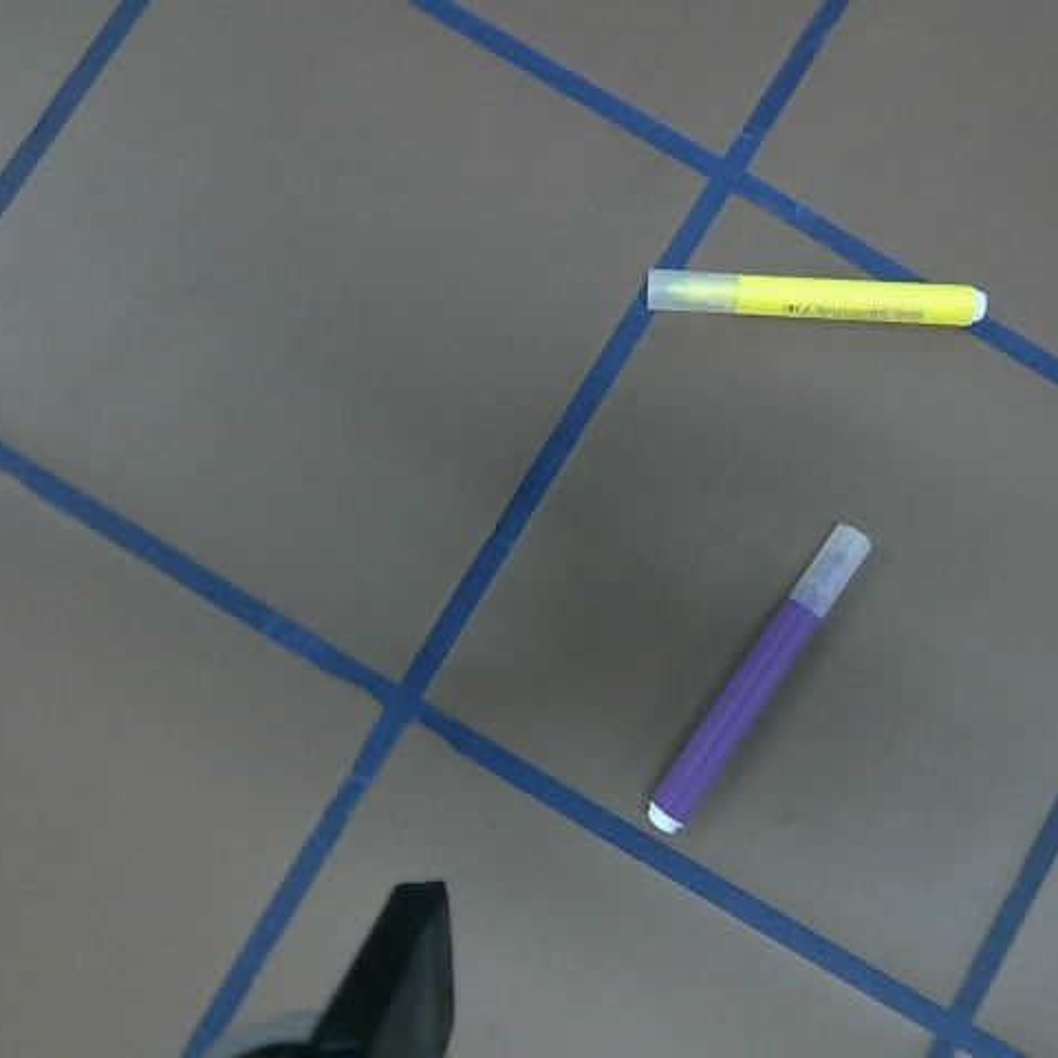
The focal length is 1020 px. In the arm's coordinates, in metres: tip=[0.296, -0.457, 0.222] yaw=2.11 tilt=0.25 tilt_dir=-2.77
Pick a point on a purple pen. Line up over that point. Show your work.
Purple pen: pixel (713, 743)
Where the gripper would land: (694, 768)
Error right in the image ~ 0.008 m
Error up in the image ~ 0.009 m
Image right, in the arm's axes = (cos(yaw), sin(yaw)) = (cos(2.11), sin(2.11)) = (-0.513, 0.858)
Image up, in the arm's axes = (-sin(yaw), cos(yaw)) = (-0.858, -0.513)
Move = error right * image right + error up * image up = 0.008 * (-0.513, 0.858) + 0.009 * (-0.858, -0.513) = (-0.012, 0.002) m
Goal = tip + move = (0.296, -0.457) + (-0.012, 0.002) = (0.284, -0.455) m
Distance to move = sqrt((-0.012)**2 + 0.002**2) = 0.012 m
Lined up before moving (within 0.02 m)? 0.012 < 0.02, so yes
